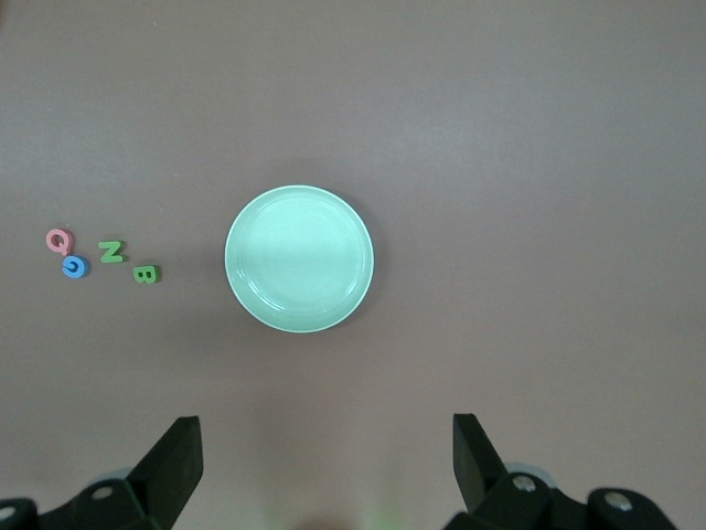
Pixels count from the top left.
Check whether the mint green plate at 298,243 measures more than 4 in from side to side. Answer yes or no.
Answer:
Yes.
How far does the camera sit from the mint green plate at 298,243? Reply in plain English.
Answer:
The mint green plate at 298,243 lies at roughly 58.4 cm from the camera.
